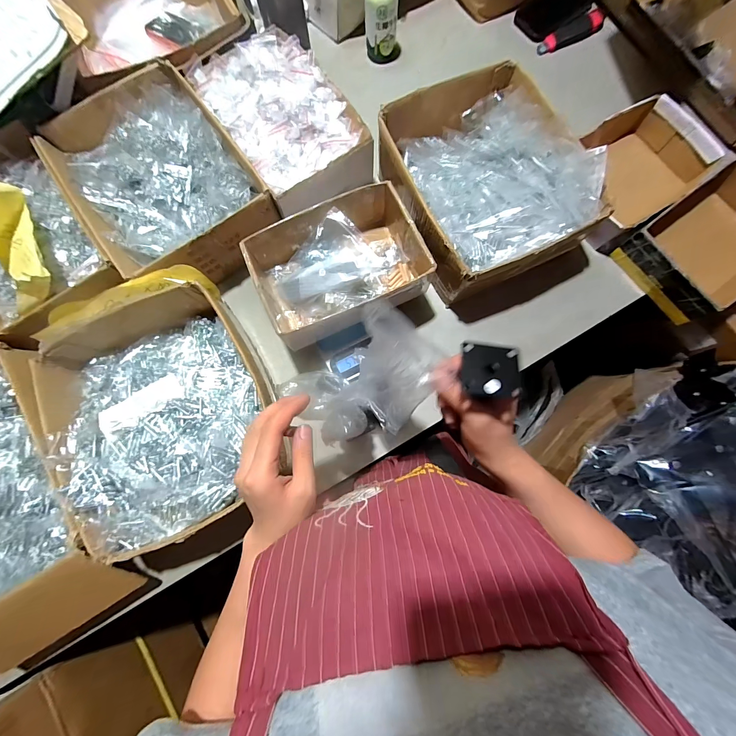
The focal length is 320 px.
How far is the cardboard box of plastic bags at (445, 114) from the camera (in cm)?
54.2
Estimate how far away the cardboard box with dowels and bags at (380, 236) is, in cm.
51.6
